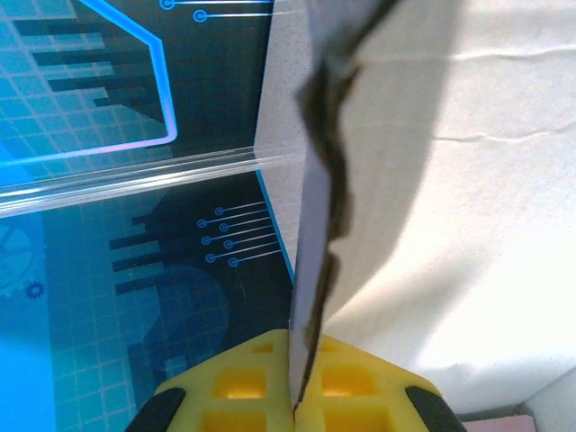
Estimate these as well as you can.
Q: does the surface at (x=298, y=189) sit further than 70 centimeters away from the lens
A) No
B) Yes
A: A
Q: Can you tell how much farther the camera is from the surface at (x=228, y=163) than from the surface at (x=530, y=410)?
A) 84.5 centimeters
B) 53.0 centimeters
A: B
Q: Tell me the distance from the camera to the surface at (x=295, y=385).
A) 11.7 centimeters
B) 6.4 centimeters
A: B
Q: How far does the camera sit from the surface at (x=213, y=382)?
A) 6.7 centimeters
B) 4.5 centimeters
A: A
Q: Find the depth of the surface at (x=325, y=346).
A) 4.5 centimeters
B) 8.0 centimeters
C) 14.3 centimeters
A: B
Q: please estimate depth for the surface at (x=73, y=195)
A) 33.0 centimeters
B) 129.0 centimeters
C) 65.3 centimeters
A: C
